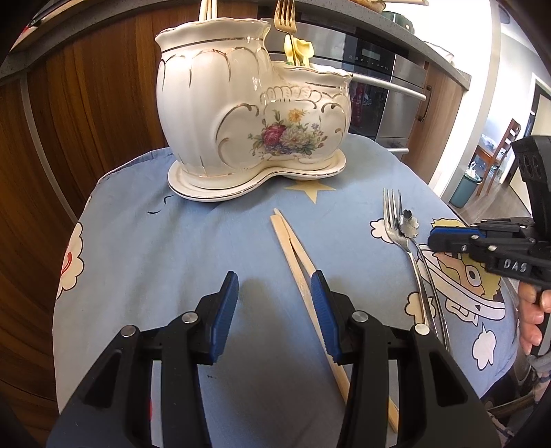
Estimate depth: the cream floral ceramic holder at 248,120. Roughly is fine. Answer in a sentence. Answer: From where the picture was taken, the cream floral ceramic holder at 248,120 is about 13 centimetres away.
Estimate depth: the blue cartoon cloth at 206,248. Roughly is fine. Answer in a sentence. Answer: From where the picture was taken, the blue cartoon cloth at 206,248 is about 15 centimetres away.
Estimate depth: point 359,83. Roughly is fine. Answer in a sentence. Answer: From where the picture was taken, point 359,83 is about 41 centimetres away.
